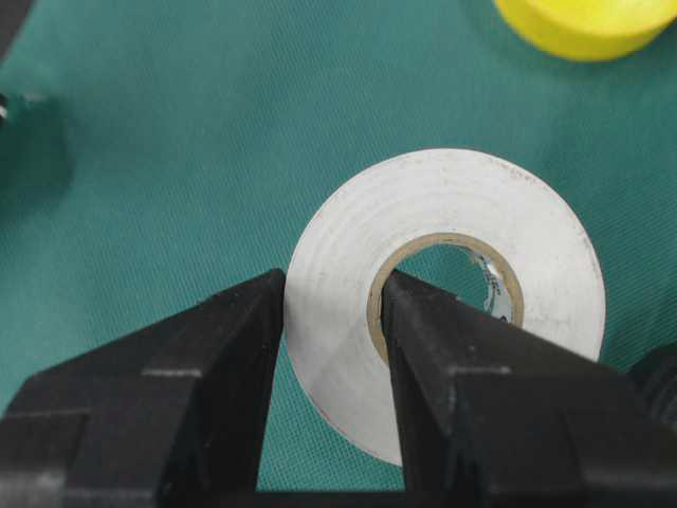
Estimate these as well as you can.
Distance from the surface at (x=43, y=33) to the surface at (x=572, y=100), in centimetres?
About 18.6 cm

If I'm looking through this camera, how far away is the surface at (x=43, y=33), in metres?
About 0.240 m

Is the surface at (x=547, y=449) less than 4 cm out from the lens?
No

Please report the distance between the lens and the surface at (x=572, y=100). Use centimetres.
About 23.9 cm

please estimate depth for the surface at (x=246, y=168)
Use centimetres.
About 23.6 cm

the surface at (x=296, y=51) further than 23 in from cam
No

